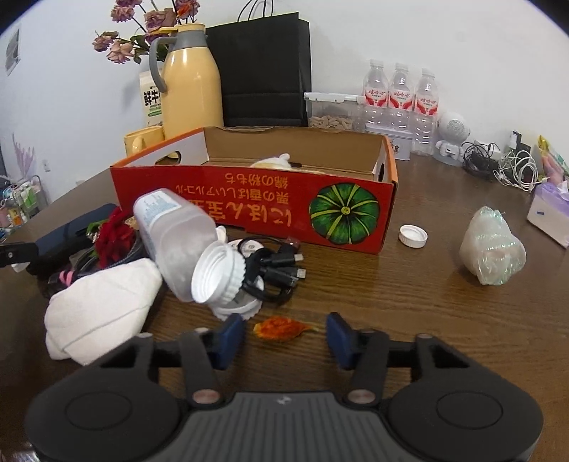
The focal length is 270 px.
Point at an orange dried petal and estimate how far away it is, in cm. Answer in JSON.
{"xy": [281, 328], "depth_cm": 15.6}
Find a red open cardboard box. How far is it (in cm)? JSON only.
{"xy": [256, 199], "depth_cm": 23.1}
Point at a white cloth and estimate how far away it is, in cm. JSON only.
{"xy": [100, 309], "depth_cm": 15.4}
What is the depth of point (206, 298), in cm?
15.2
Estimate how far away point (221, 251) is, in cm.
16.1
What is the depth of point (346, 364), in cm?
9.1
